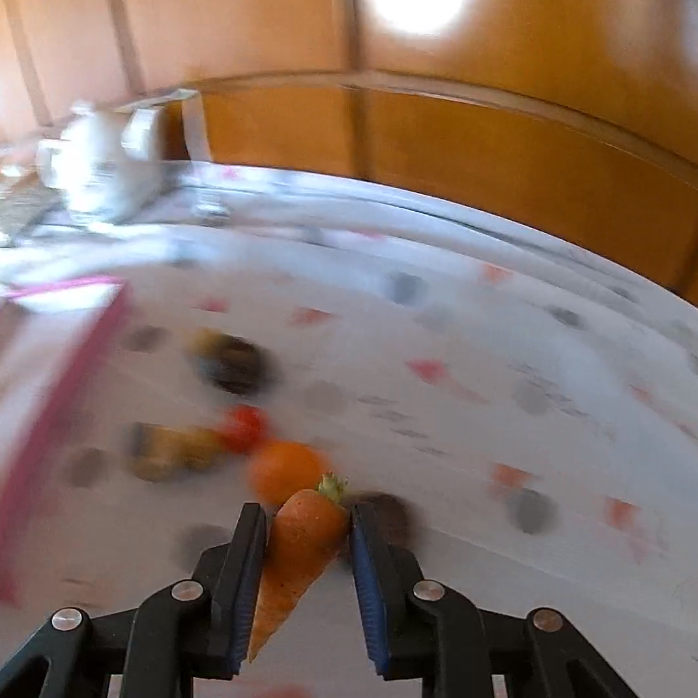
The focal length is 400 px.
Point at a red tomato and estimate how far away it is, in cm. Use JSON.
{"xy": [244, 427], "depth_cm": 23.3}
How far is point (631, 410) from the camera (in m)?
0.221
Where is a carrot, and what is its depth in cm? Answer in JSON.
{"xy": [309, 527], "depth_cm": 11.1}
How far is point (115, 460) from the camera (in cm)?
24.6
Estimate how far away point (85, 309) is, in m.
0.351
